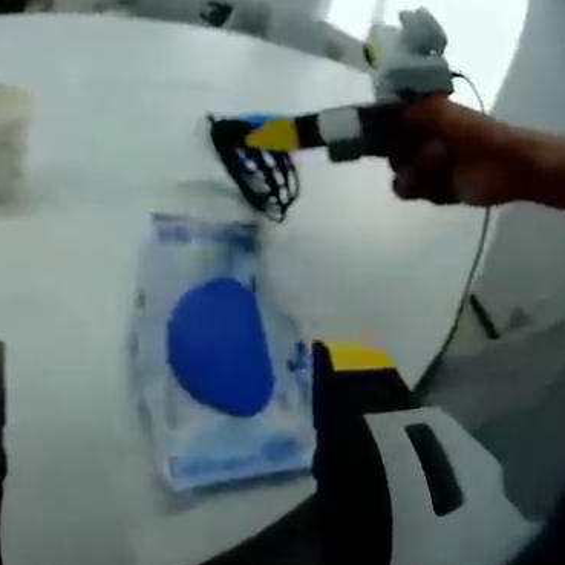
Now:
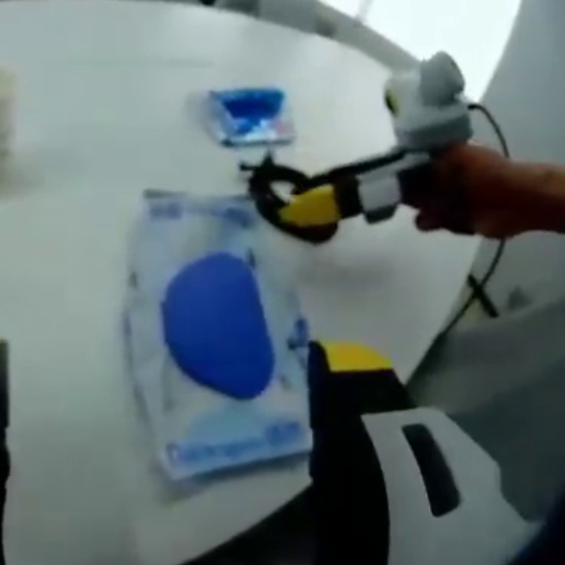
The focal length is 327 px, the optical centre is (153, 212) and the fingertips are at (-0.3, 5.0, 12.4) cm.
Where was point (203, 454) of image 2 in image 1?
[204, 468]
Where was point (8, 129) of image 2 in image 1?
[23, 149]
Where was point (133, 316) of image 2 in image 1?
[140, 334]
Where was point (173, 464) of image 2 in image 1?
[175, 476]
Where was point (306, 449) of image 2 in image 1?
[306, 461]
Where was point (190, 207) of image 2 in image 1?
[197, 231]
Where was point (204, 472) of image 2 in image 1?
[205, 484]
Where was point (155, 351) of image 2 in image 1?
[160, 368]
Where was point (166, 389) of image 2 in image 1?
[169, 405]
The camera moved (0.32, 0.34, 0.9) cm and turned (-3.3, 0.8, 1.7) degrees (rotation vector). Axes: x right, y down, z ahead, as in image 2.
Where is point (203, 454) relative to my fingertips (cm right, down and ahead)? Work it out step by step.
Same point in image 1: (204, 468)
Lens distortion: too large to triangulate
Estimated depth ≈ 14.0 cm
Right of the camera ≈ 2.7 cm
Down from the camera ≈ 13.2 cm
Offset = (right, down, depth) - fingertips = (2.7, 13.2, 14.0) - (-0.3, 5.0, 12.4) = (3.0, 8.2, 1.6) cm
Between the fingers? no
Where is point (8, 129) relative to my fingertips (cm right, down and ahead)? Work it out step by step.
Same point in image 1: (23, 149)
Lens distortion: too large to triangulate
Estimated depth ≈ 24.8 cm
Right of the camera ≈ -12.1 cm
Down from the camera ≈ -7.0 cm
Offset = (right, down, depth) - fingertips = (-12.1, -7.0, 24.8) - (-0.3, 5.0, 12.4) = (-11.8, -12.0, 12.4) cm
Between the fingers? no
